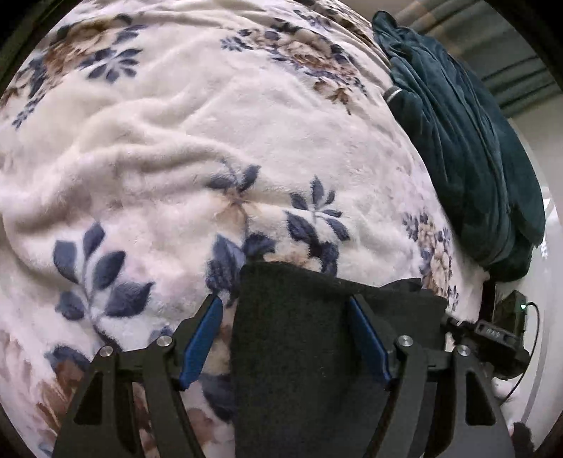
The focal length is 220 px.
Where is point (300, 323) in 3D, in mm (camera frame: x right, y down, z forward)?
(10, 53, 114)

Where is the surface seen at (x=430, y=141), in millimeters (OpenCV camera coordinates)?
(268, -162, 302)

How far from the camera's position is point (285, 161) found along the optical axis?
0.167 meters

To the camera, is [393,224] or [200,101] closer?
[200,101]

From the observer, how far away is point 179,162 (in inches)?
4.80

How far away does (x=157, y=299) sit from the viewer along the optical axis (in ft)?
0.318

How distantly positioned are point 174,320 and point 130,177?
85mm

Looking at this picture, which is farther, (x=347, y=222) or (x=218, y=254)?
(x=347, y=222)

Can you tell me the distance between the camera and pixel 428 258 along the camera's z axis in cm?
25.5

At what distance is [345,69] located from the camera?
26.3 cm

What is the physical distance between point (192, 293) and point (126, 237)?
0.048m

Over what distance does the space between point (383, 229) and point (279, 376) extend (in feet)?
0.572

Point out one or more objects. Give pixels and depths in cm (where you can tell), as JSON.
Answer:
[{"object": "small black knit garment", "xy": [295, 338], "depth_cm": 11.0}, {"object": "floral fleece blanket", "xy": [182, 146], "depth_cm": 12.4}, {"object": "dark teal plush garment", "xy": [469, 139]}, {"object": "cable", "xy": [538, 331]}]

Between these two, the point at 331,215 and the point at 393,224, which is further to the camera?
the point at 393,224

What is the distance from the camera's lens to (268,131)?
6.56 inches

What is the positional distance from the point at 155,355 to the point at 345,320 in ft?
0.352

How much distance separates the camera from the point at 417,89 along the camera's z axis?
318 millimetres

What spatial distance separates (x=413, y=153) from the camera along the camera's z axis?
0.303 meters
